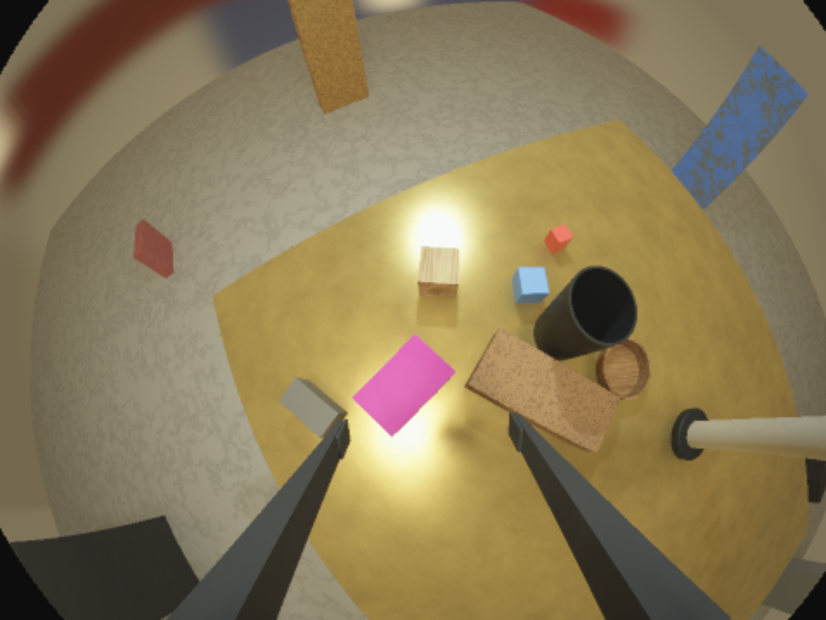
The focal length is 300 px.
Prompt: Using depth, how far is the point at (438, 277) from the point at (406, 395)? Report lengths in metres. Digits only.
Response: 0.151

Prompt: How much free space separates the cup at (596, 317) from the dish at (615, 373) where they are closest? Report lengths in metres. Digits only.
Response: 0.031

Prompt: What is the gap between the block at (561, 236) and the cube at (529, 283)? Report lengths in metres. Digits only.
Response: 0.055

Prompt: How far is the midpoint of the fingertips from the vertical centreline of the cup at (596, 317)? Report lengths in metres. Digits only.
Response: 0.211

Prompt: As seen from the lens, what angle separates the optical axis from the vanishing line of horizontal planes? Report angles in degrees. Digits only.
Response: 72

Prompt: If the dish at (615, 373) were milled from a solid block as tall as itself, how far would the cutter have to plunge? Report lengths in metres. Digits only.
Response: 0.025

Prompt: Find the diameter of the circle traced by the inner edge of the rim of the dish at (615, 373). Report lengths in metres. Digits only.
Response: 0.083

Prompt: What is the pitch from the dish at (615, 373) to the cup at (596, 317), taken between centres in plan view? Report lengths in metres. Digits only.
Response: 0.117

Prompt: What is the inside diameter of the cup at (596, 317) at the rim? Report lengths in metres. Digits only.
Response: 0.083

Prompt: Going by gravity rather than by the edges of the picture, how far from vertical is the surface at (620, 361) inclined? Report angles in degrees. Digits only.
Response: 90

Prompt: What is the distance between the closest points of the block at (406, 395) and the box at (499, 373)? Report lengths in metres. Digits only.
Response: 0.020

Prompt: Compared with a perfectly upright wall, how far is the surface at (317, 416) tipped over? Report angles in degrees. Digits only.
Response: 90

